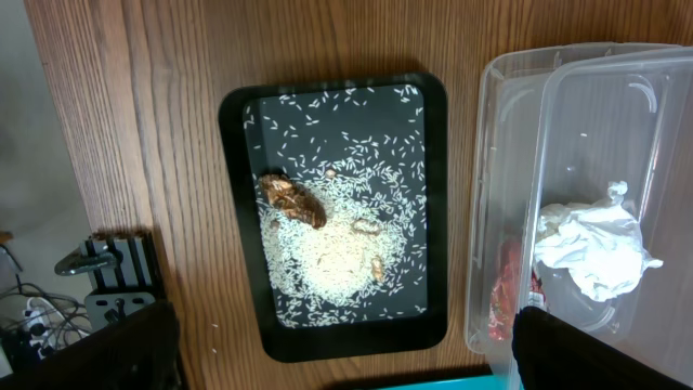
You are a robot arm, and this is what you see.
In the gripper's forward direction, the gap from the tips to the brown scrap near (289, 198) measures 22.1 cm.
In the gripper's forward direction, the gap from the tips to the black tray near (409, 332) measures 21.5 cm.
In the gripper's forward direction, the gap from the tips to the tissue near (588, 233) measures 19.3 cm.
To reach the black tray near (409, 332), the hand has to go right.
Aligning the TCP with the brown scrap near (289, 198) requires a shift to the left.
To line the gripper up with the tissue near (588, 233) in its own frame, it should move 21.4 cm right and 9.3 cm down.
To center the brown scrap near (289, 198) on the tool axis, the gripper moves 5.3 cm left and 7.4 cm down.
